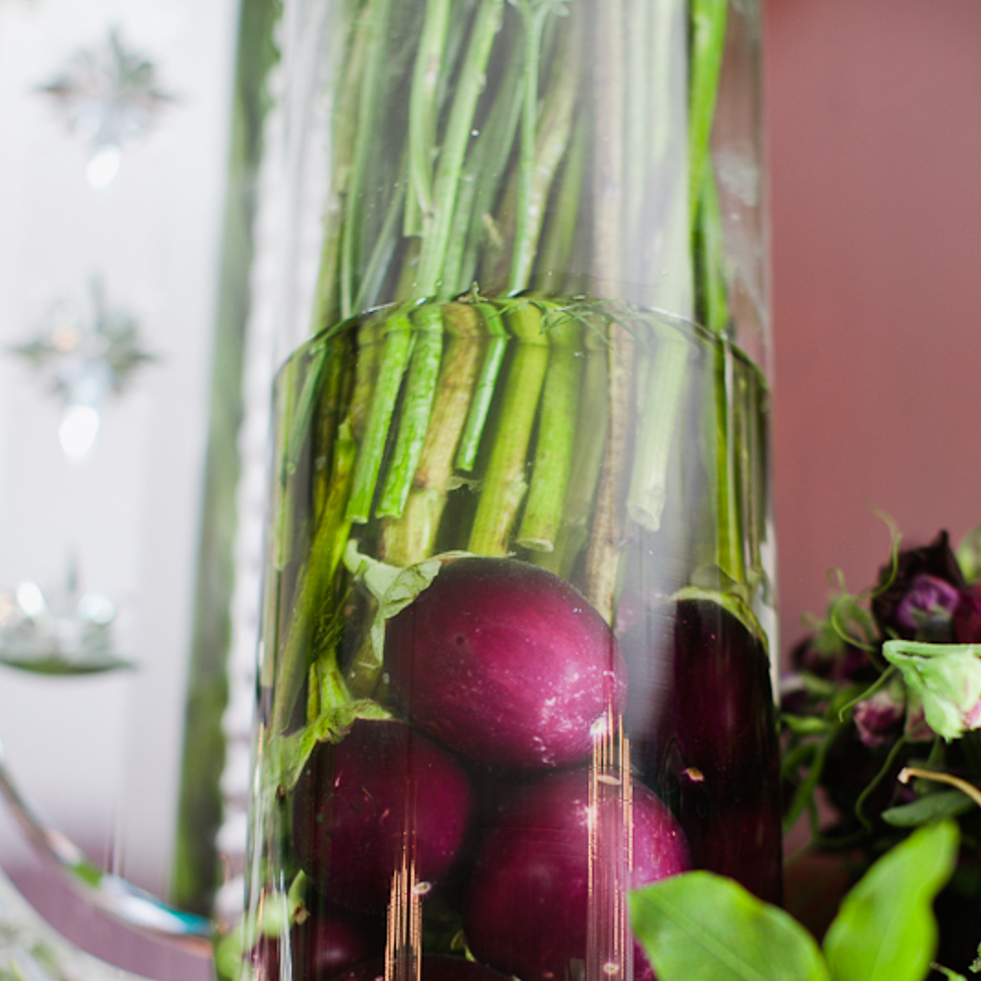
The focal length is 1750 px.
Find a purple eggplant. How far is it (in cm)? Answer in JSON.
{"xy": [505, 664], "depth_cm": 47.1}
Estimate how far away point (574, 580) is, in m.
0.49
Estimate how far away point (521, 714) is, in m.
0.47
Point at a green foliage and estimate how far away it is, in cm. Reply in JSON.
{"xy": [890, 932], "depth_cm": 36.0}
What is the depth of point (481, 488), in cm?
49.7
